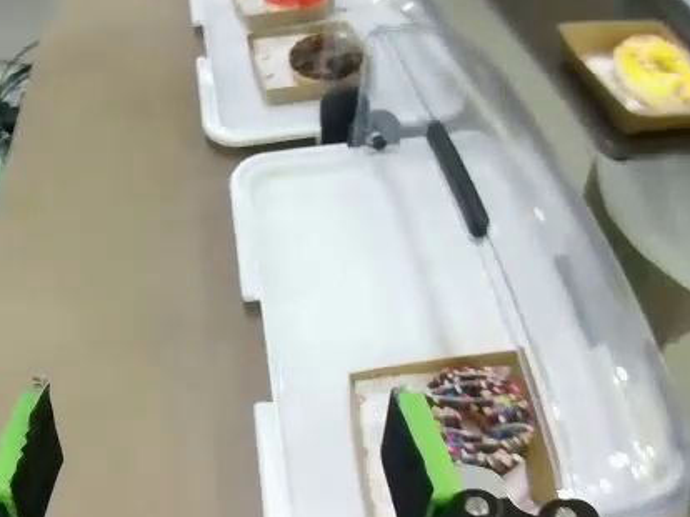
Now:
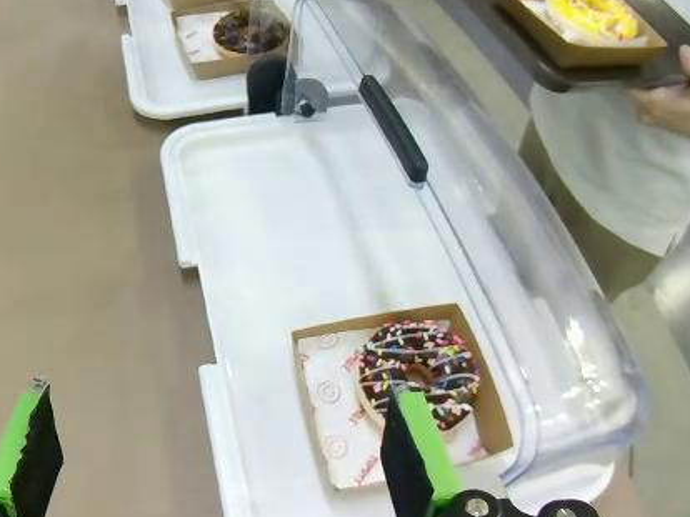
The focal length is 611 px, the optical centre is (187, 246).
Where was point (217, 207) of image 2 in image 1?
[284, 240]
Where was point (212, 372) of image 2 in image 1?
[267, 410]
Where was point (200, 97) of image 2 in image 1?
[273, 124]
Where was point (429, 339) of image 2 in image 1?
[486, 387]
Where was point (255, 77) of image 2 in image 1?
[328, 106]
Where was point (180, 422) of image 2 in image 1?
[233, 457]
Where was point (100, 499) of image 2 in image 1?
out of view
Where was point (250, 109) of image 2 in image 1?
[323, 139]
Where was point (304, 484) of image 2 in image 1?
out of view
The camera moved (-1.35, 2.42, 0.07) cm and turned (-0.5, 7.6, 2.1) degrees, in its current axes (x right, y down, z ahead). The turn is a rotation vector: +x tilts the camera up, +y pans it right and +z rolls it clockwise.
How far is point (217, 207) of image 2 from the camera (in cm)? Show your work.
Same point in image 1: (284, 240)
Lens distortion: small
With the camera's turn undone = (284, 240) rotated by (0.5, -7.6, -2.1) degrees = (202, 233)
Shift in y = 233 - 207 = 26 px
Pixels from centre = 233 - 246 = -13 px
Depth = (focal length * move down - pixels from centre * move ahead) / shift = (611 * 2.42 - (-13) * 0.07) / 26 = (1478.62 - (-0.91)) / 26 = 1479.53 / 26 = 56.9 cm
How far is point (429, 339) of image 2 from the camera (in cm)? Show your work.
Same point in image 1: (486, 387)
Lens distortion: too large to triangulate
Estimated depth ~ 43.5 cm
